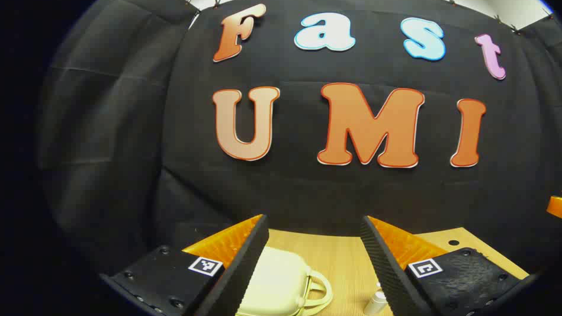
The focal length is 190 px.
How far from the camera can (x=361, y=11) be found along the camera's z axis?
0.465 m

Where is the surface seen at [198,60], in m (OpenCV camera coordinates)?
(-0.419, -0.497, 0.726)

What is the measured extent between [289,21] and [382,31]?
1.215ft

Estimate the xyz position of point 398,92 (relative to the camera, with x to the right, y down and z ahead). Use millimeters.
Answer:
(383, -247, 503)

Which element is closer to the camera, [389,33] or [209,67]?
[389,33]

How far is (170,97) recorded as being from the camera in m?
0.810

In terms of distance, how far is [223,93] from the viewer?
2.301ft

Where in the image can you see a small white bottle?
(375, 301)

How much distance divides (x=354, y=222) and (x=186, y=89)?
3.227 feet

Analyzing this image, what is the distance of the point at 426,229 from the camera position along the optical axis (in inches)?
23.03

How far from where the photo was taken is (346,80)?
1.803 feet

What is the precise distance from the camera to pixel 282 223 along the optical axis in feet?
2.487

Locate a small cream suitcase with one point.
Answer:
(281, 289)

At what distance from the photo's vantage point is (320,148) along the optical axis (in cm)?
62.9

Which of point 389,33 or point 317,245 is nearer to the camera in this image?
point 389,33

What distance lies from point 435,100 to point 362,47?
34.2 cm

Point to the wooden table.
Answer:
(341, 262)

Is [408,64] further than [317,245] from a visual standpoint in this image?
No

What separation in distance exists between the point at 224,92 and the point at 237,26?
0.353 m

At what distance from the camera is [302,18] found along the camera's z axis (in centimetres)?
54.9
